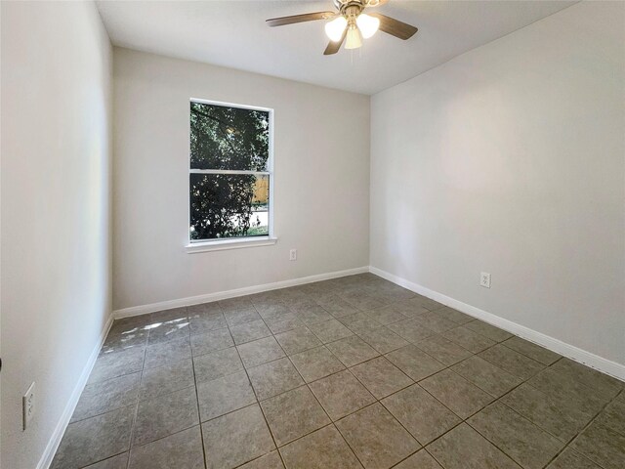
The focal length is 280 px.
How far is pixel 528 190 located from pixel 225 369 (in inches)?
109

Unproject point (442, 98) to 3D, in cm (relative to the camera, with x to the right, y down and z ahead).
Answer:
(138, -144, 293)

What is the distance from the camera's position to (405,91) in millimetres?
3379

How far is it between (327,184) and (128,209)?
2.29m

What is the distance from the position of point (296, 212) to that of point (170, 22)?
2154 mm

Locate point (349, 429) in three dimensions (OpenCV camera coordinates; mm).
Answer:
(191, 1018, 1446)

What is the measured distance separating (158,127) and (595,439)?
12.7 feet

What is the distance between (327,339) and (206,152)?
7.61 feet

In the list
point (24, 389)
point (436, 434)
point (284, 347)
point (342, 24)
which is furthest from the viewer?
point (284, 347)

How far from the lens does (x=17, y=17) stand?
103cm

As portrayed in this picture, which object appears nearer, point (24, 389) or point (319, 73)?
point (24, 389)

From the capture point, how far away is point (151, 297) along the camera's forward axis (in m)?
2.84

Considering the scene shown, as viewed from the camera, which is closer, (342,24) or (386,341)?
(342,24)

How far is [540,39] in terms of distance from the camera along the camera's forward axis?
7.05 ft

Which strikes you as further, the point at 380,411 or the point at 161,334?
the point at 161,334

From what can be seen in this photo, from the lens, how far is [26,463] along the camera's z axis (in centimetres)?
109

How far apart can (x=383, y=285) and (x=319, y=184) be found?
1574 mm

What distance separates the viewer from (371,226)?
412cm

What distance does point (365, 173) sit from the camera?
4.03 m

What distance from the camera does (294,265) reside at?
3.61m

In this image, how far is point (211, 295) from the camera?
3121mm

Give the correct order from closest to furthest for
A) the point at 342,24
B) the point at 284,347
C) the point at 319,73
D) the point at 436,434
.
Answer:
1. the point at 436,434
2. the point at 342,24
3. the point at 284,347
4. the point at 319,73

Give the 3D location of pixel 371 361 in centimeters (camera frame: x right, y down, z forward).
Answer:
(43, 93, 203)
